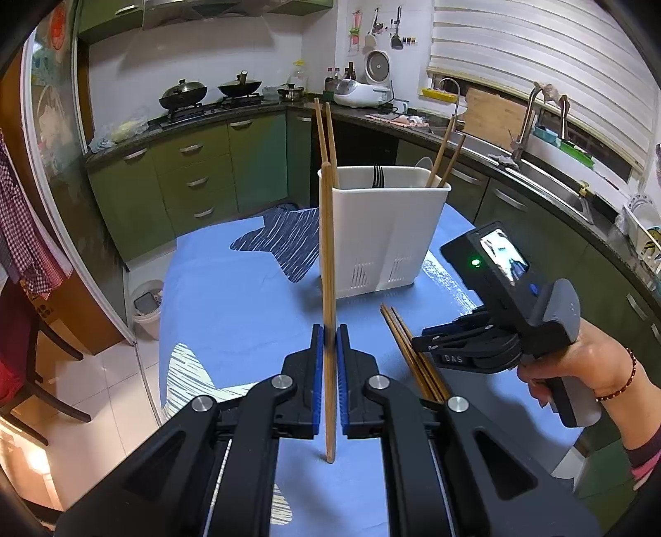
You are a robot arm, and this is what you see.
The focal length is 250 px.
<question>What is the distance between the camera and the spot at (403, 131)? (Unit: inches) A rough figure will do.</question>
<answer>Around 34 in.</answer>
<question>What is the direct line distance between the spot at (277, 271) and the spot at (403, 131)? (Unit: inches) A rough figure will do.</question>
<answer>Around 32 in.</answer>
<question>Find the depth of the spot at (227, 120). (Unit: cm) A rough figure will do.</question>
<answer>Around 120 cm.</answer>
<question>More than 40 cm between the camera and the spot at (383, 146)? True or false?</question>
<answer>True.</answer>
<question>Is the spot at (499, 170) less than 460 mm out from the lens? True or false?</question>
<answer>False.</answer>
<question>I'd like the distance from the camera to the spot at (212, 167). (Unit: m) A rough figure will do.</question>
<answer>Around 1.33 m.</answer>
